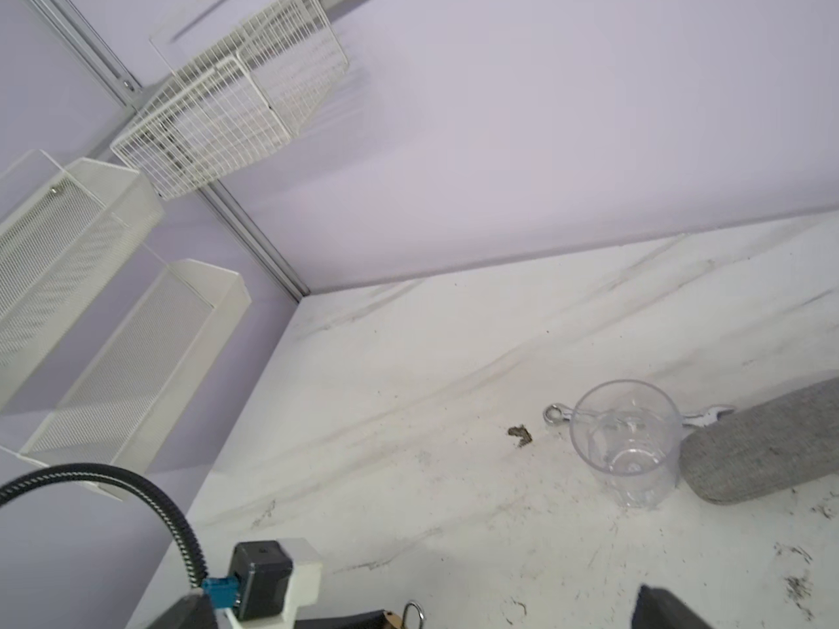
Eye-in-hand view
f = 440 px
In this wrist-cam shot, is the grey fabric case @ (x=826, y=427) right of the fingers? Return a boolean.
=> True
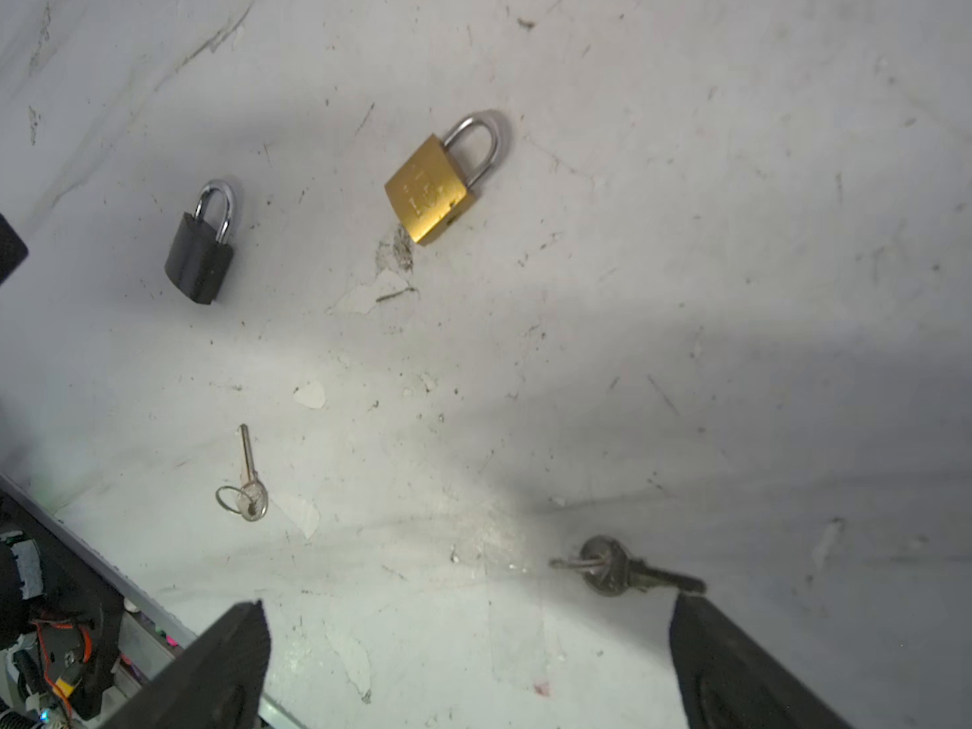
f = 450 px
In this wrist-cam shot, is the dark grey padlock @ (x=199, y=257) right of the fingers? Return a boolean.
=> False
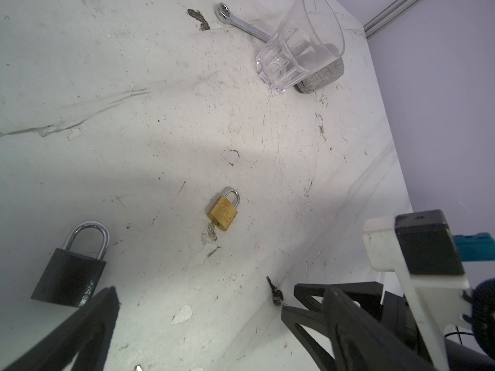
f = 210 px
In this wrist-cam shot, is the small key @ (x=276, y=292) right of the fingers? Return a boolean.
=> True
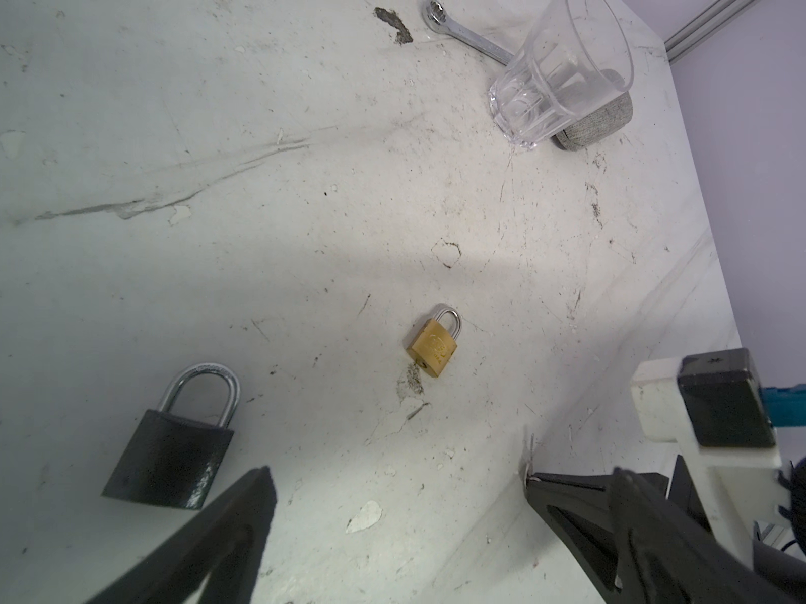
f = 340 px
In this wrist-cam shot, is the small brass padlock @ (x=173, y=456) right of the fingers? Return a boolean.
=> False
